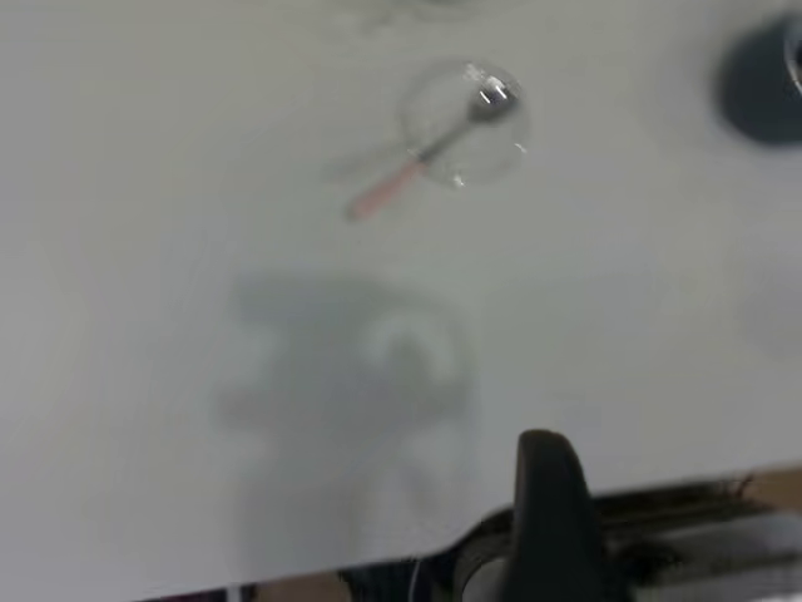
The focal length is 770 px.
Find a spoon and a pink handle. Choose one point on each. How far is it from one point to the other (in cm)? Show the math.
Spoon: pixel (494, 100), depth ≈ 53.8 cm
Pink handle: pixel (377, 197), depth ≈ 53.6 cm
Offset in the image plane ≈ 10.6 cm
Depth offset = 53.8 − 53.6 = 0.2 cm
Distance = √(offset in the image plane² + depth offset²) = √(10.6² + 0.2²) = 10.6 cm
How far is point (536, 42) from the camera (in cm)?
54.0
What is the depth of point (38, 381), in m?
0.52
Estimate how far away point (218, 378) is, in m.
0.53
